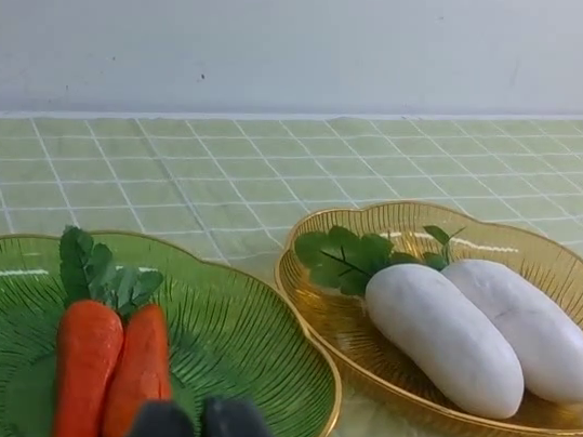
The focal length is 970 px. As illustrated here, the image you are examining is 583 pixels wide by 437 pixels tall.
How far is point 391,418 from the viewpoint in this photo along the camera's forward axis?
574mm

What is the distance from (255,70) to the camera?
93.3 cm

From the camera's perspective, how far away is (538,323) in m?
0.61

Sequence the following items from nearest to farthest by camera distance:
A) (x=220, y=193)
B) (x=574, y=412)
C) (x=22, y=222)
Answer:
(x=574, y=412), (x=22, y=222), (x=220, y=193)

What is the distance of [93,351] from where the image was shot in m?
0.51

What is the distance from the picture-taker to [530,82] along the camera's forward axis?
1.07 metres

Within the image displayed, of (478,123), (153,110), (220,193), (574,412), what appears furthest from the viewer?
(478,123)

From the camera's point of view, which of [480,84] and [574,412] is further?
[480,84]

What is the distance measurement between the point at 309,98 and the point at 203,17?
0.15 metres

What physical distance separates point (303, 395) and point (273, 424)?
0.91 inches

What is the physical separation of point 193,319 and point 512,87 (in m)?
0.58

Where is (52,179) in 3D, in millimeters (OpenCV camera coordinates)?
(-184, -31, 741)

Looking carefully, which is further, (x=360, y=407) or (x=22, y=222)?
(x=22, y=222)

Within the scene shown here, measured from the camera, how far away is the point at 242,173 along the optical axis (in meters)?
0.82

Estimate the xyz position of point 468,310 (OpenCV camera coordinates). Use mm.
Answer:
(105, 56, 601)

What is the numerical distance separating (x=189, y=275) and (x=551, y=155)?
0.51 metres

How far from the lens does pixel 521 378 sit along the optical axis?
59.0 centimetres

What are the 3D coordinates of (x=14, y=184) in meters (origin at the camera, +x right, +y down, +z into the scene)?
(-0.209, -0.026, 0.722)

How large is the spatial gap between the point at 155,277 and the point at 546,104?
2.064 feet

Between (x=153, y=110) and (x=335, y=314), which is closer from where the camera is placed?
(x=335, y=314)

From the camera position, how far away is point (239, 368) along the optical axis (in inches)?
22.50

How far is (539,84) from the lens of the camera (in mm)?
1075

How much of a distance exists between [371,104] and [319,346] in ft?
1.62
